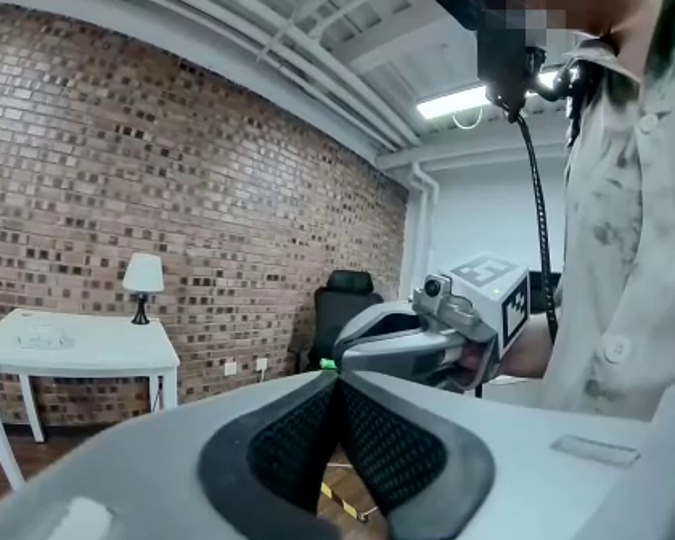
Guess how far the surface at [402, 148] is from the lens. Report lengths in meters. I'd estimate 2.380 meters.
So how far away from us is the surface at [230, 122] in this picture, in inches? 53.4 inches.
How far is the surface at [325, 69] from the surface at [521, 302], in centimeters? approx 196.0 centimeters
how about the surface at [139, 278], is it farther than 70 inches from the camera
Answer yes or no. No
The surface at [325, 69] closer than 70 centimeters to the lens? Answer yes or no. No
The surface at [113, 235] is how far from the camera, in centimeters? About 97.7 centimeters from the camera.
